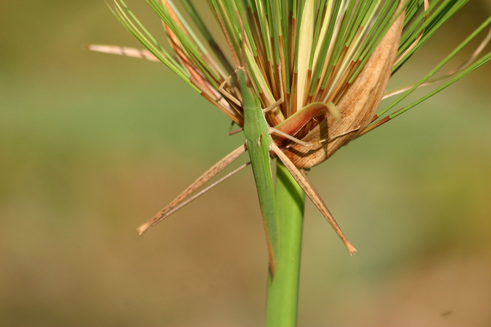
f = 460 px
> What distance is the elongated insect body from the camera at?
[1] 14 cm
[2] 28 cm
1
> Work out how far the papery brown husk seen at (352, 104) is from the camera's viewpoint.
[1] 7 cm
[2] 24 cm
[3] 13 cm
3
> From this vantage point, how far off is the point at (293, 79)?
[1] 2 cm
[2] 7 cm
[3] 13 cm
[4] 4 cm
3
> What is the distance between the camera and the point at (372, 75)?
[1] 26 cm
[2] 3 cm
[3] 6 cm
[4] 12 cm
4
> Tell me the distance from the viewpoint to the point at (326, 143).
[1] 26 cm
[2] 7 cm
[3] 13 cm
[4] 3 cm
3
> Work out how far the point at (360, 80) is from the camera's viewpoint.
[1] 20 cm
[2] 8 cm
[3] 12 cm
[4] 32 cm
3
